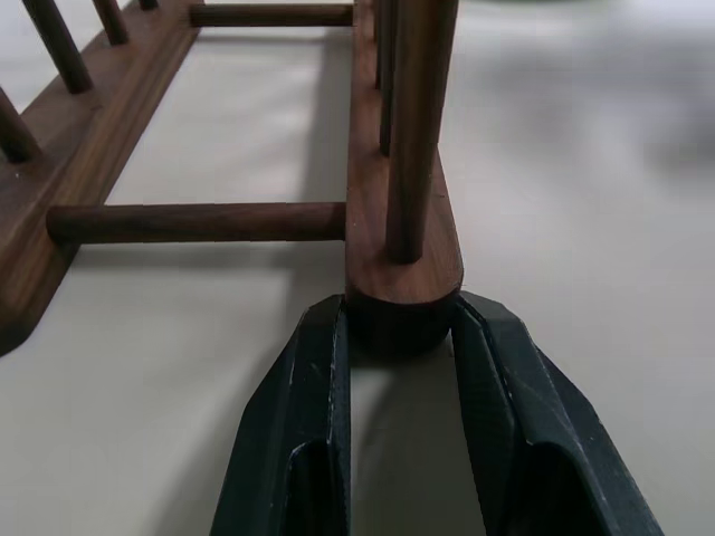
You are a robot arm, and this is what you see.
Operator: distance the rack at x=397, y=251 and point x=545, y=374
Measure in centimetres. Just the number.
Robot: 3.5
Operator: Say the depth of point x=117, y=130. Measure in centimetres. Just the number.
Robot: 14.5
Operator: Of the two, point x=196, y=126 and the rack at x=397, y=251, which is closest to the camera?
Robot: rack at x=397, y=251
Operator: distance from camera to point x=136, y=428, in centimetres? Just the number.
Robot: 8.8
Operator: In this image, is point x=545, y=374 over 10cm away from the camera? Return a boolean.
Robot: false
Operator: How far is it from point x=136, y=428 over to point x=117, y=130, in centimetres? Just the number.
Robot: 10.3
